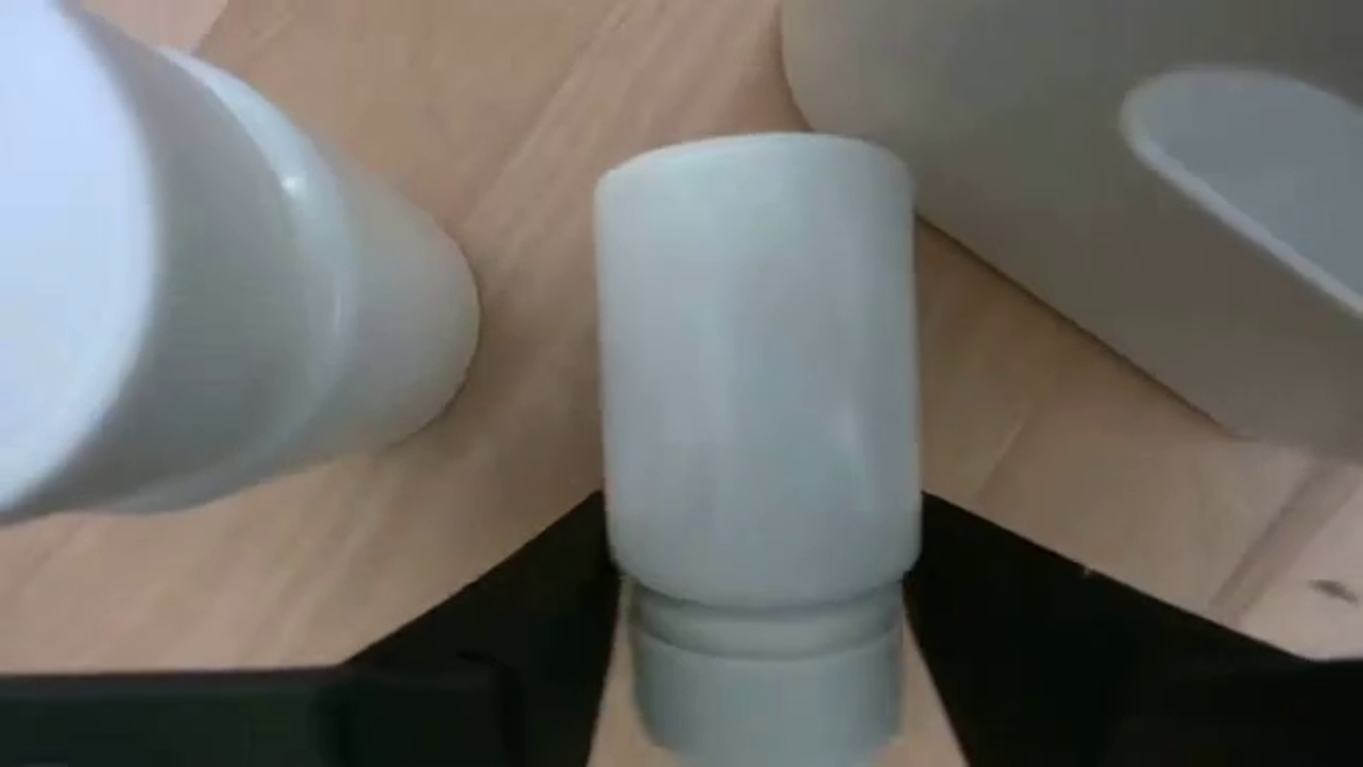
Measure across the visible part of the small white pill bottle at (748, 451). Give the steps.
Physical span ≈ 3.9 cm
Opposite edges: (605, 457), (920, 445)
Apparent span = sqrt((920 - 605)^2 + (457 - 445)^2) = 315 px
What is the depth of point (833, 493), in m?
0.077
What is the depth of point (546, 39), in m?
0.103
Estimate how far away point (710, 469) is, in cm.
7.7
